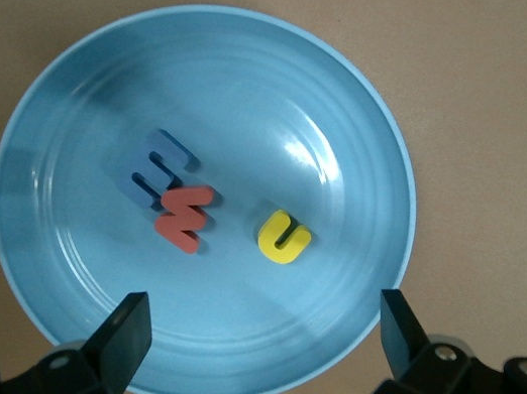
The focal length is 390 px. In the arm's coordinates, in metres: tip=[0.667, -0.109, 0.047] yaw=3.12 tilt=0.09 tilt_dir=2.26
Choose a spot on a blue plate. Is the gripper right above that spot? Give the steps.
Blue plate: pixel (288, 131)
Going straight down, the gripper lands at: (265, 257)
Error right in the picture ≈ 0.013 m
Error up in the picture ≈ 0.064 m
Picture right, in the arm's axes = (cos(yaw), sin(yaw)) = (cos(3.12), sin(3.12)) = (-1.000, 0.022)
Picture up, in the arm's axes = (-sin(yaw), cos(yaw)) = (-0.022, -1.000)
Move = error right × picture right + error up × picture up = 0.013 × (-1.000, 0.022) + 0.064 × (-0.022, -1.000) = (-0.014, -0.064) m
New position = tip + move = (0.667, -0.109) + (-0.014, -0.064) = (0.653, -0.173) m
Distance to move = √((-0.014)² + (-0.064)²) = 0.066 m
Lined up (within 0.02 m)? 0.066 ≥ 0.02, so no
